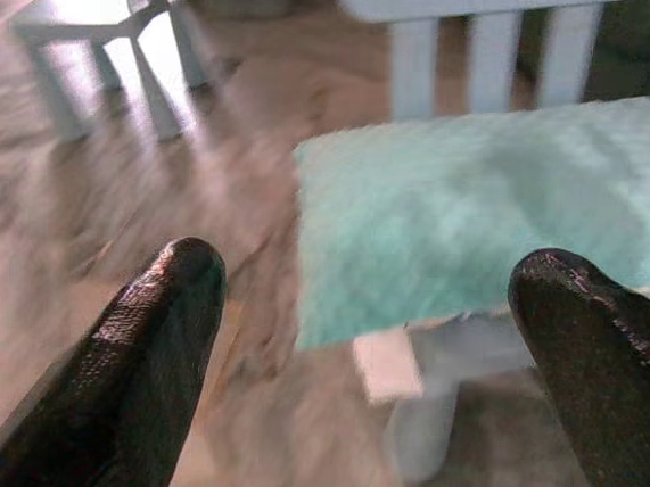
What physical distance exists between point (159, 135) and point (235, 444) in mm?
751

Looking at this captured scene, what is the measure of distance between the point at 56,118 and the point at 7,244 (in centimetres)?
33.1

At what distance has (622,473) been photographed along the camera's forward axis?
6.7cm

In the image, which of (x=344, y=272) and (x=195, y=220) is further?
(x=195, y=220)

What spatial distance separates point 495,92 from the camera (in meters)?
0.523

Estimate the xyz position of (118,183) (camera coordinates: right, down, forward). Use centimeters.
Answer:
(-44.9, -13.1, 102.7)

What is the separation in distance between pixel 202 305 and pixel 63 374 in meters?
0.030

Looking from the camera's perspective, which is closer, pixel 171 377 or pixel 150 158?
pixel 171 377

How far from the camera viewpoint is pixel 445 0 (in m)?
0.454

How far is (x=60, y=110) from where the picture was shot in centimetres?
108.3

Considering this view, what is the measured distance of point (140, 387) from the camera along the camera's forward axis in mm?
64

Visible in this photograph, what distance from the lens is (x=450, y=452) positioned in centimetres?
64.5

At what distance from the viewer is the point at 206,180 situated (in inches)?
40.24

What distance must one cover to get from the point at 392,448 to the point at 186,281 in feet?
1.909

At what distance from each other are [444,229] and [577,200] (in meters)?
0.125

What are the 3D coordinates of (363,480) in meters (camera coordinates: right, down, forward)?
(0.053, 0.320, 0.626)

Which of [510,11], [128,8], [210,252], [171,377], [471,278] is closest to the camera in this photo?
[171,377]

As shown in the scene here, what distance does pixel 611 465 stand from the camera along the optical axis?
0.069 m

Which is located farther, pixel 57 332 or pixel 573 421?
pixel 57 332

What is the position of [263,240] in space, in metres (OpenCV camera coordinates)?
(-0.117, -0.005, 0.902)

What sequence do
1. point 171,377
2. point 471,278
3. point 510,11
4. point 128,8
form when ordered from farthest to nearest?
point 128,8, point 510,11, point 471,278, point 171,377

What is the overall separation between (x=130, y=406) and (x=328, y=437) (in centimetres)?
66.0

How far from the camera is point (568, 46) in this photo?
1.658 feet
